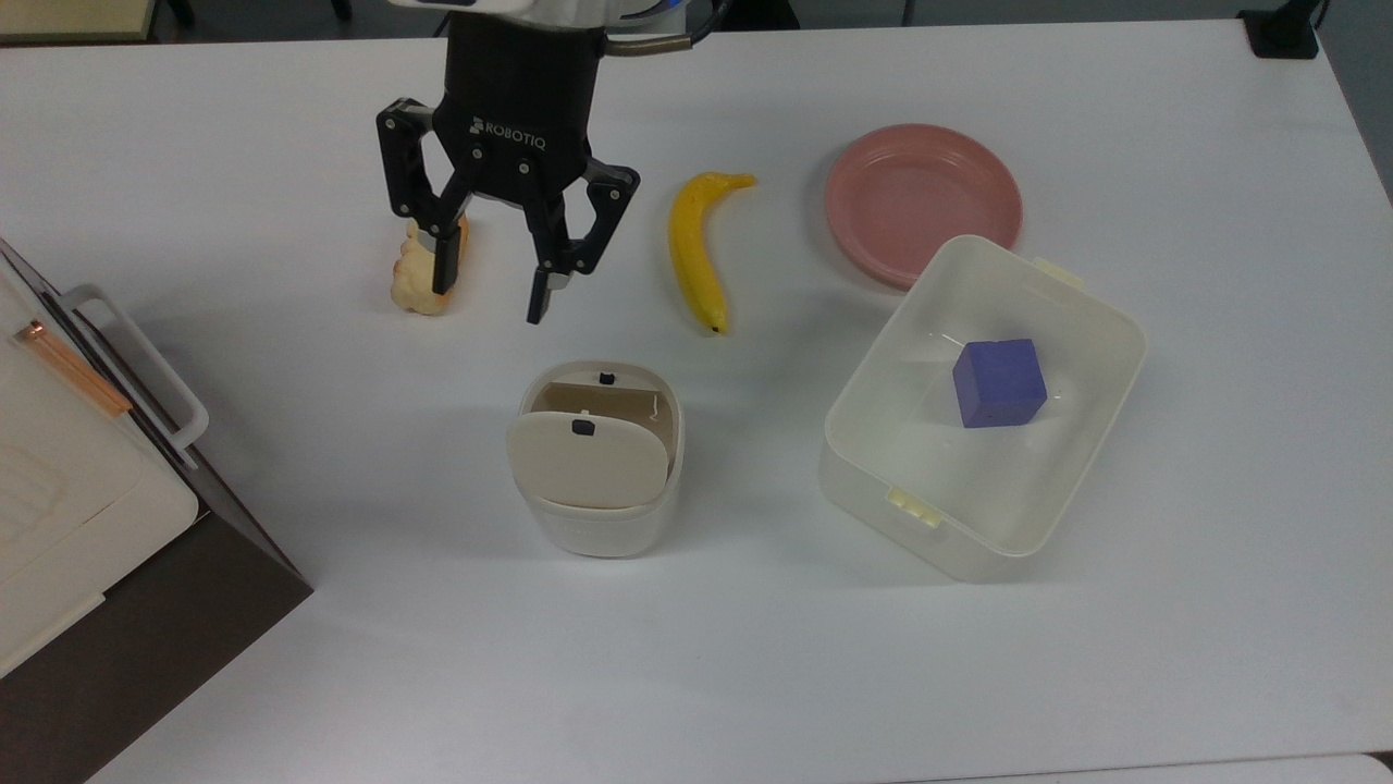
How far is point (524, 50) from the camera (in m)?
0.452
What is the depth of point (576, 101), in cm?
48.2
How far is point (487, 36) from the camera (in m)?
0.452
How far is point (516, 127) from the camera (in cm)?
47.5
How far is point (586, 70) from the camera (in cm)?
47.5
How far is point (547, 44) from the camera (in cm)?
45.5
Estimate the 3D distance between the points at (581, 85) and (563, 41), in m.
0.023
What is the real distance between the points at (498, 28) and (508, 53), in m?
0.014
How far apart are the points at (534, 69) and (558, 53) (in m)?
0.013
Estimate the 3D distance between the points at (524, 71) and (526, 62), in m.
0.004
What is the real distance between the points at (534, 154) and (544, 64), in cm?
5.9
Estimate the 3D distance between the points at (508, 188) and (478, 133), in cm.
3.3
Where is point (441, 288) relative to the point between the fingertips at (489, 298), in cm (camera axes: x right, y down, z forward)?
-2.6, -0.6, -0.9
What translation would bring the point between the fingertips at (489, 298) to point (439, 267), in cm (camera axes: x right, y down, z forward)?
-2.5, -1.6, -1.9
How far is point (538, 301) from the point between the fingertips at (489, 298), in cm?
3.7
